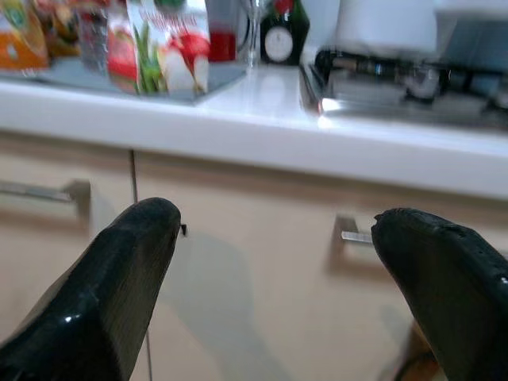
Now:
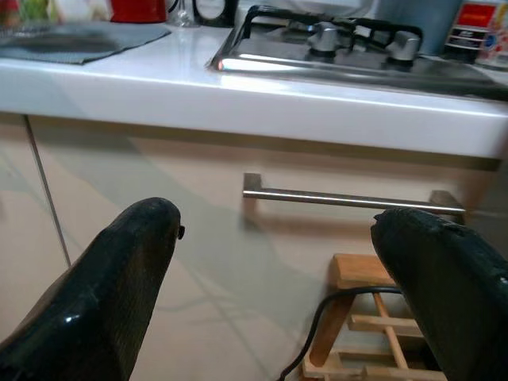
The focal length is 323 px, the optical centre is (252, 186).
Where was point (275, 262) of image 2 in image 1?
[356, 309]
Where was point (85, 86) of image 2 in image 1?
[198, 126]
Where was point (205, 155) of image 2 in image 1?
[300, 196]
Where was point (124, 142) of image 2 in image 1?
[221, 179]
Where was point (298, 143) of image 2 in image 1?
[400, 189]
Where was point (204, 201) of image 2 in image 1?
[292, 241]
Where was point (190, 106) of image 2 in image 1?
[297, 149]
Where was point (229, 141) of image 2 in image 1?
[328, 184]
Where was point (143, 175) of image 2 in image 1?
[234, 212]
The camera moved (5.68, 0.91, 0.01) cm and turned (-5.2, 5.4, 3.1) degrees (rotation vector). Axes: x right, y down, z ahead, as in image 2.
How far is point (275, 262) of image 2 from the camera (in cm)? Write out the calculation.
In image 1: (356, 309)
Lens distortion: small
Without the rotation = (356, 309) rotated by (5.2, -5.4, -3.1) degrees = (326, 269)
Shift in x = 326 − 275 = 51 px
Pixels from centre = 326 − 252 = 74 px
Depth = (focal length × move right − pixels from centre × move ahead) / shift = (323 × 5.68 − 74 × 0.01) / 51 = (1834.64 − 0.74) / 51 = 1833.9 / 51 = 36.0 cm
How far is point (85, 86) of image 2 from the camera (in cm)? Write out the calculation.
In image 1: (198, 126)
Lens distortion: small
Without the rotation = (198, 126) rotated by (5.2, -5.4, -3.1) degrees = (160, 97)
Shift in x = 160 − 85 = 75 px
Pixels from centre = 160 − 252 = -92 px
Depth = (focal length × move right − pixels from centre × move ahead) / shift = (323 × 5.68 − (-92) × 0.01) / 75 = (1834.64 − (-0.92)) / 75 = 1835.56 / 75 = 24.5 cm
